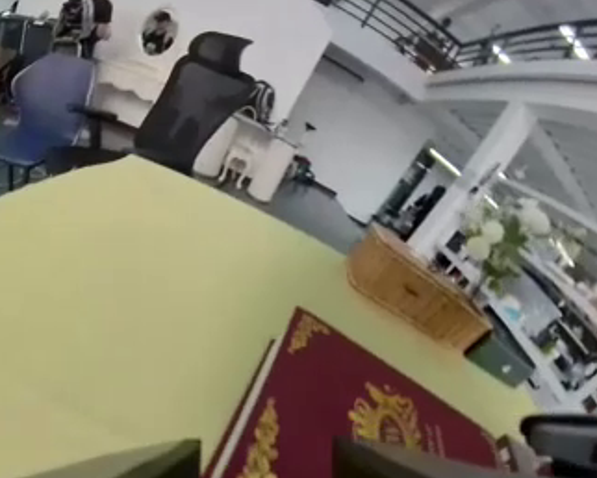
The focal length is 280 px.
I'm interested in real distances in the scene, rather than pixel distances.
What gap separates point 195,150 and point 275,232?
2.608 feet

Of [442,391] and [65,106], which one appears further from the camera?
[65,106]

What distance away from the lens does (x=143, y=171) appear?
0.444 metres

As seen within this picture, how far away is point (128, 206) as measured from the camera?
0.324 metres

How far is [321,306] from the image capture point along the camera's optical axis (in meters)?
0.368

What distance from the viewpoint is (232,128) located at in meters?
2.821

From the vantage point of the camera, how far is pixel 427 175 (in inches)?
220.72

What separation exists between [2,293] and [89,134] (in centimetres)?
131.3

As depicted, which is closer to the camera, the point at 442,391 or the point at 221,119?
the point at 442,391

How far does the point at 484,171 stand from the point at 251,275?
3024 mm

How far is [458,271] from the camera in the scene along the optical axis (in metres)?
2.515

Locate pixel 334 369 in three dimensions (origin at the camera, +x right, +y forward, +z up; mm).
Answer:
(23, 152, -76)

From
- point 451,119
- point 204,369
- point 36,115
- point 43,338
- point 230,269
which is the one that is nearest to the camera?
point 43,338

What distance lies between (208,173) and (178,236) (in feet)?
9.275

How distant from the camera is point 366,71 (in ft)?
15.171

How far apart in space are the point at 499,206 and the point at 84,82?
156.0cm

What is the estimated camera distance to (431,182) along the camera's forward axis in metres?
5.630

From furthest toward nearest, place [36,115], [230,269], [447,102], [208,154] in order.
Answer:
[447,102] → [208,154] → [36,115] → [230,269]

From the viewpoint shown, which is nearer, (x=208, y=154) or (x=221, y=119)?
(x=221, y=119)

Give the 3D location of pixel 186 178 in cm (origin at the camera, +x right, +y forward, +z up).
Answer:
(-20.7, 50.8, 12.0)

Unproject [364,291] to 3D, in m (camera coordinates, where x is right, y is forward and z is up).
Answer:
(0.117, 0.485, -0.090)

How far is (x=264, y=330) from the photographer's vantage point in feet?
0.860

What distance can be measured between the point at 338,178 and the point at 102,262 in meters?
5.696
